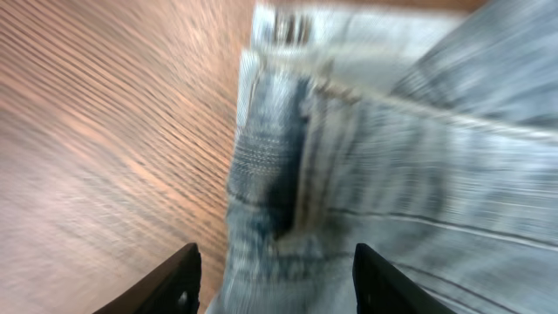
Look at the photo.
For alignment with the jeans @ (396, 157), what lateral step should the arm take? 48 mm right
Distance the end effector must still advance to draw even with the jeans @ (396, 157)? 32 mm
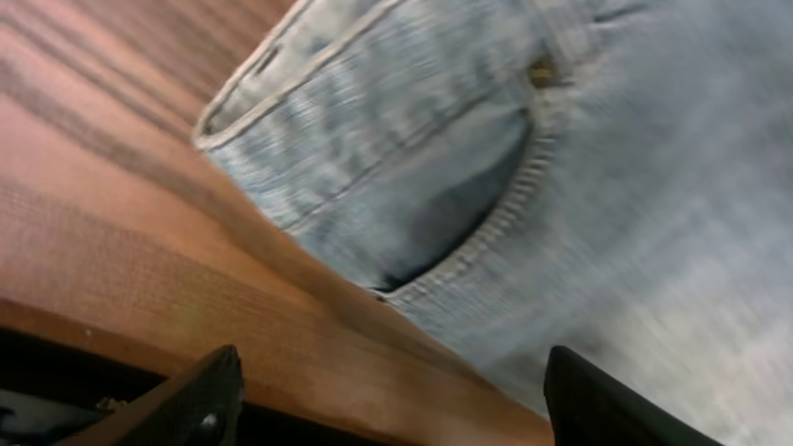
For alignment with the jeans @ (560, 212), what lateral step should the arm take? 70 mm right
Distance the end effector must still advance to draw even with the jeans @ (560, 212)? 84 mm
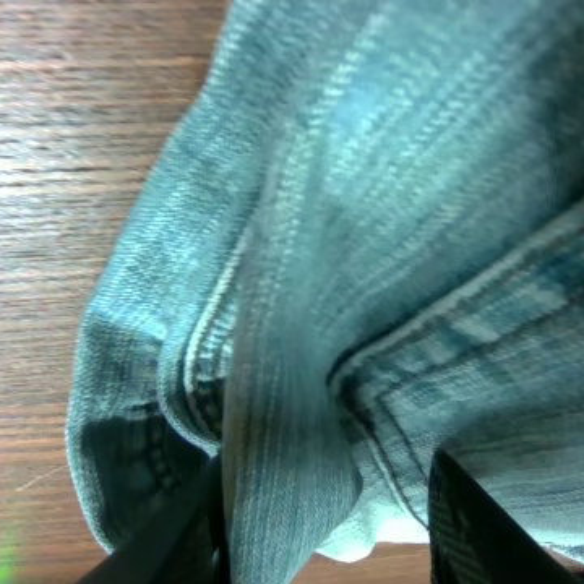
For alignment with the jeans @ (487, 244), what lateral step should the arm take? 24 mm right
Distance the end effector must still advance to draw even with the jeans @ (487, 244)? 7 mm
